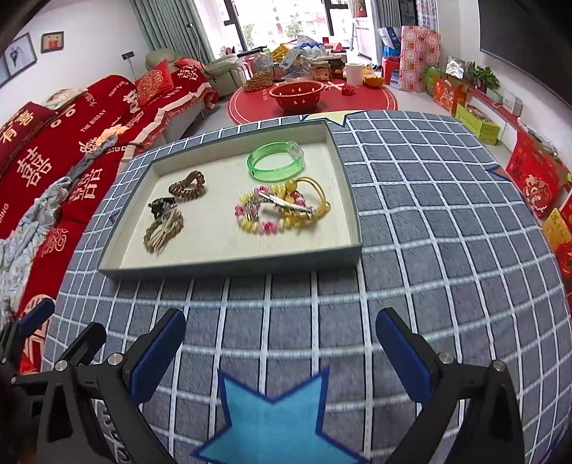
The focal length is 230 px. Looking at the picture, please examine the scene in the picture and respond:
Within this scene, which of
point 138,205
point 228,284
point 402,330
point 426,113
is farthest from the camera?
point 426,113

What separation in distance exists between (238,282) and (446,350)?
0.614 ft

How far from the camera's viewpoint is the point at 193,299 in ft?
0.630

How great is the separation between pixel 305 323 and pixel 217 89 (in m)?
2.479

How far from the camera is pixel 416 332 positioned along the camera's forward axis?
13.9cm

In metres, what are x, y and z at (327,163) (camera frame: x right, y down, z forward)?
(0.053, -0.087, 0.274)

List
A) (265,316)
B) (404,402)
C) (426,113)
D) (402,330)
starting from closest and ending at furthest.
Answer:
(402,330) < (404,402) < (265,316) < (426,113)

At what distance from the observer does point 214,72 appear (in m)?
1.786

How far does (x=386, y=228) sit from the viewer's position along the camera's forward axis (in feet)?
0.661

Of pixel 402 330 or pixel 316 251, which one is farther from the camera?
pixel 316 251

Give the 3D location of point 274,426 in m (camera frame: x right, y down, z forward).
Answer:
(-0.007, 0.138, 0.116)

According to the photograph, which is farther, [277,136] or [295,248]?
[277,136]

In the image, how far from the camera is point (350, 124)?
1.092ft

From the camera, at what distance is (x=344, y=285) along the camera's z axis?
17.6 centimetres

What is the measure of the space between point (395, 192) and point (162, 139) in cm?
142.3

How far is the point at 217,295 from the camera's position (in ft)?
0.625

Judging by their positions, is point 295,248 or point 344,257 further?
point 295,248

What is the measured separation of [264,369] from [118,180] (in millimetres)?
484

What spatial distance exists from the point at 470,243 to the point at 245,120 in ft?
2.381

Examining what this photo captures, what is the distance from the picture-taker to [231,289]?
0.630 ft

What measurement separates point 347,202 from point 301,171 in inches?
3.41

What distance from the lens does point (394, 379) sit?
0.401 feet

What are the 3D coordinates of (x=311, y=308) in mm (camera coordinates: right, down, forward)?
(20, 60, 169)
